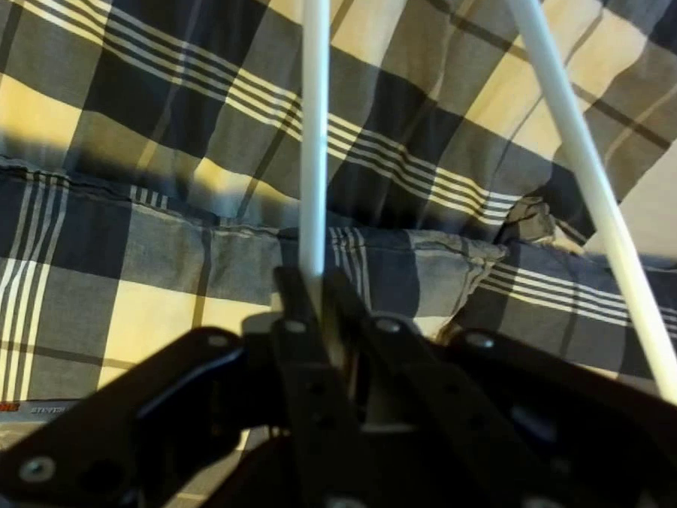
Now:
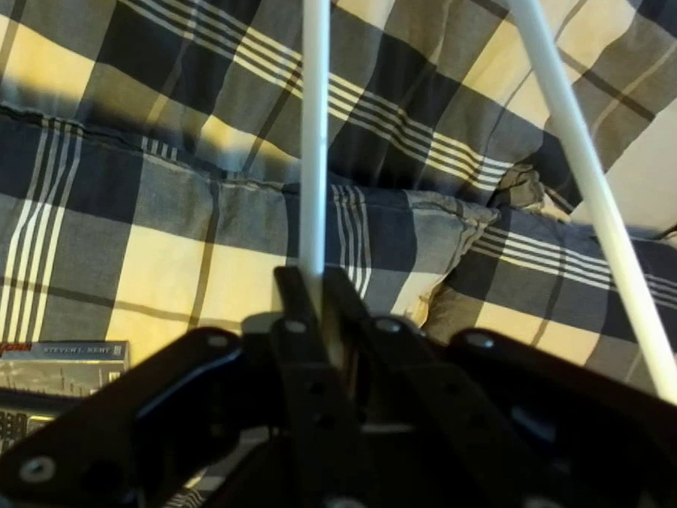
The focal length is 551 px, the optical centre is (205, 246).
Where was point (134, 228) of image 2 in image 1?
[122, 283]
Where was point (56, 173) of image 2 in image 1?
[41, 229]
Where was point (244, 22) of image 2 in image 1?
[235, 64]
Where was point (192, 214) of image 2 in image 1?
[183, 266]
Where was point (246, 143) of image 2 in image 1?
[241, 186]
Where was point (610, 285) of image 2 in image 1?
[626, 320]
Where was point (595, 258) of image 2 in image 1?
[611, 293]
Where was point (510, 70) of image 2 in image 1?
[515, 102]
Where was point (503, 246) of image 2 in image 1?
[513, 282]
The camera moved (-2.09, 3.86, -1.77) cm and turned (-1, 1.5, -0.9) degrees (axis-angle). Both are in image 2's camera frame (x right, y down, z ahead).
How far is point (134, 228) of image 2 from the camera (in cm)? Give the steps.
Match in image 1: (122, 283)
Lens distortion: small
With the camera's turn undone = (122, 283) rotated by (1, -1.5, 0.9) degrees = (107, 272)
Parallax in y = 272 − 228 = 44 px
Pixels from centre = 272 − 246 = 26 px
Depth = (focal length × move down − pixels from centre × move ahead) ÷ parallax = (551 × 3.86 − 26 × (-1.77)) ÷ 44 = (2126.86 − (-46.02)) ÷ 44 = 2172.88 ÷ 44 = 49.4 cm
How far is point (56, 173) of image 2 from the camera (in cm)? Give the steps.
Match in image 1: (41, 229)
Lens distortion: small
With the camera's turn undone = (41, 229) rotated by (1, -1.5, 0.9) degrees = (25, 216)
Parallax in y = 216 − 173 = 43 px
Pixels from centre = 216 − 246 = -30 px
Depth = (focal length × move down − pixels from centre × move ahead) ÷ parallax = (551 × 3.86 − (-30) × (-1.77)) ÷ 43 = (2126.86 − 53.1) ÷ 43 = 2073.76 ÷ 43 = 48.2 cm
